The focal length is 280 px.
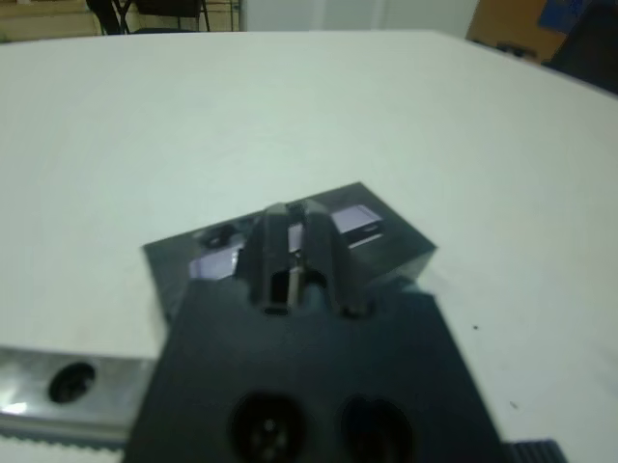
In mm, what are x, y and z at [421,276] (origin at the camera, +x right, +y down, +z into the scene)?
(64, 22, 143)

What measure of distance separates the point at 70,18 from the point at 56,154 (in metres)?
2.394

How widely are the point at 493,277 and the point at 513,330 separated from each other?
0.094 feet

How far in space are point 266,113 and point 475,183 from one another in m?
0.181

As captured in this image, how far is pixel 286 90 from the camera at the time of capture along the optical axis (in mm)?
301

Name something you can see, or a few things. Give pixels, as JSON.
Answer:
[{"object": "pale bluish-grey strip", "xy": [362, 217]}]

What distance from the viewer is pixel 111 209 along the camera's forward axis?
0.163 metres

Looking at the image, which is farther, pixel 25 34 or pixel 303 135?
pixel 25 34

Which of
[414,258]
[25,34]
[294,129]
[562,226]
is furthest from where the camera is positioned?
[25,34]

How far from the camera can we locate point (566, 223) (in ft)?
0.595

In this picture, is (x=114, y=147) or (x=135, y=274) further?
(x=114, y=147)

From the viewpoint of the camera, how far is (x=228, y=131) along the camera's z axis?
0.232 metres

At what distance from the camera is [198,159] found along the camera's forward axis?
0.203 meters

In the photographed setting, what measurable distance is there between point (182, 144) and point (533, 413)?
248mm

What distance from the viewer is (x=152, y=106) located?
0.256 metres

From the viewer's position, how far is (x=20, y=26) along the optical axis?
1.654m

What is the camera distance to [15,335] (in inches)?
4.36

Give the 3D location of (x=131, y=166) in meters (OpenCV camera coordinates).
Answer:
(-0.110, -0.045, 0.192)
